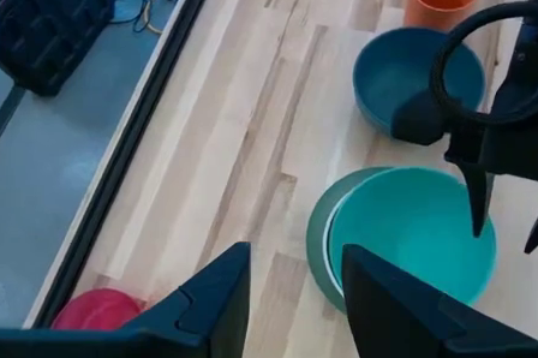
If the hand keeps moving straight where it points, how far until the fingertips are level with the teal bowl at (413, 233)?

I'd say 289mm.

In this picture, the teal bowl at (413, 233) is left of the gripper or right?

Pretty sure it's right.

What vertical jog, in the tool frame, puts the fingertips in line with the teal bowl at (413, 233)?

Move the gripper 131mm down.

